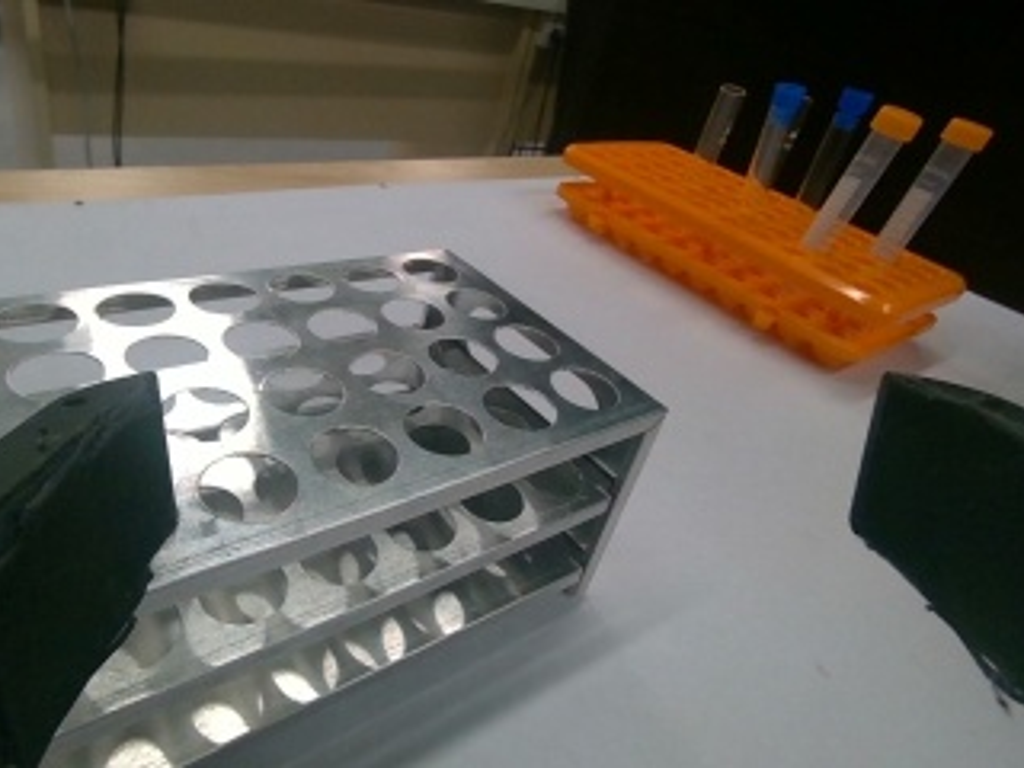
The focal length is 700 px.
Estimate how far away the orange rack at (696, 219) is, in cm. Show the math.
True span ≈ 23.1 cm
Edges: (587, 183), (920, 332)
Apparent span = √((920 − 587)² + (332 − 183)²) = 365 px
Depth = focal length × true span / apparent span = 700 × 23.1 / 365 = 44.3 cm
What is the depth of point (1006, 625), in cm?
7.4
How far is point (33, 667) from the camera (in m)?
0.061
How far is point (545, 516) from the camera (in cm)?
18.3
